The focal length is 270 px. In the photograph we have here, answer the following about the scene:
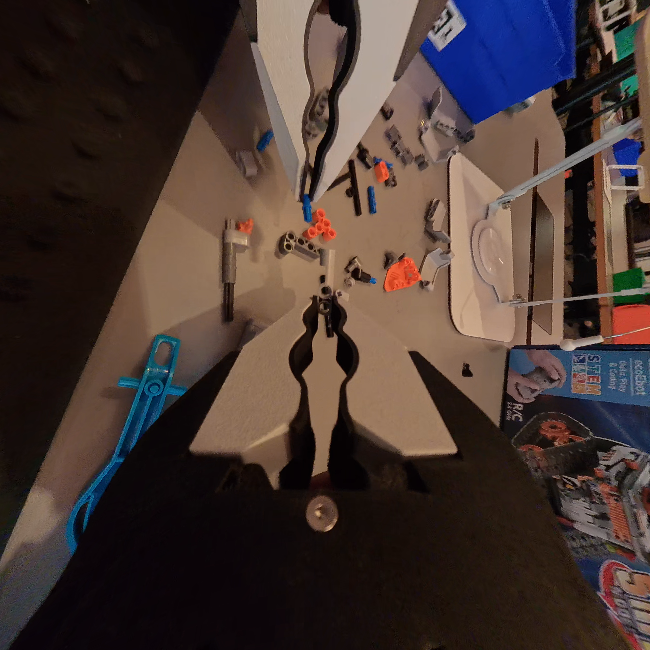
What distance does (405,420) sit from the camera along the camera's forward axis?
0.232ft

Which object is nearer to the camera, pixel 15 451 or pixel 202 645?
pixel 202 645

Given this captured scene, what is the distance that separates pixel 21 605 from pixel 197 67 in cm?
25.9

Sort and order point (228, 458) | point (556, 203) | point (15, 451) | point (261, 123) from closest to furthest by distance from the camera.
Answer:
point (228, 458), point (15, 451), point (261, 123), point (556, 203)

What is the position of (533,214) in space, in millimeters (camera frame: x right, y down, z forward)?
(375, -200, 491)

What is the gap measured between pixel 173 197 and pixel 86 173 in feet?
0.135

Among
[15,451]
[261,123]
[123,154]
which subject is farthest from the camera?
[261,123]

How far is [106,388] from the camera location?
0.128 meters

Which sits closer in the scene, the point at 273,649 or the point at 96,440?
the point at 273,649

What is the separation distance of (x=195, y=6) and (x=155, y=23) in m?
0.030

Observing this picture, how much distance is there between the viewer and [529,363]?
1.170ft

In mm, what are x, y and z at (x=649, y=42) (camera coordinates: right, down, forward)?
(255, -222, 215)

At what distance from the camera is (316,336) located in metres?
0.200

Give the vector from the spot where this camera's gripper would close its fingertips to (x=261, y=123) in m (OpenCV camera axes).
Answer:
(-0.044, -0.123, 0.034)

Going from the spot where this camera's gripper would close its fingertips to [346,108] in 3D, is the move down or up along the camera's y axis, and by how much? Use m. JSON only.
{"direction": "up", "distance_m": 0.083}

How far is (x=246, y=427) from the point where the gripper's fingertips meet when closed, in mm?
95

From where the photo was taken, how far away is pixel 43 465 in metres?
0.114

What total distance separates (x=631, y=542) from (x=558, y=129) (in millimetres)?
794

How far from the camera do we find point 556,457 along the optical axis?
0.986ft

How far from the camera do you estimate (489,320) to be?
352 millimetres

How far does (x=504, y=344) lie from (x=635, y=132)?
0.245 meters

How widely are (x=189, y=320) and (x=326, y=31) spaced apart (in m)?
0.266

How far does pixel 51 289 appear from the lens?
0.105 m

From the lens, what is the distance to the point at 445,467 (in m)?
0.061

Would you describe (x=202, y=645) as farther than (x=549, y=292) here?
No

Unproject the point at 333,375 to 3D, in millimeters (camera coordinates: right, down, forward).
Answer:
(7, 38, 206)

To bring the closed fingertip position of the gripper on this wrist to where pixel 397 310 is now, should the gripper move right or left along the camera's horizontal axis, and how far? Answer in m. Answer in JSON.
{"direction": "right", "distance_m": 0.067}
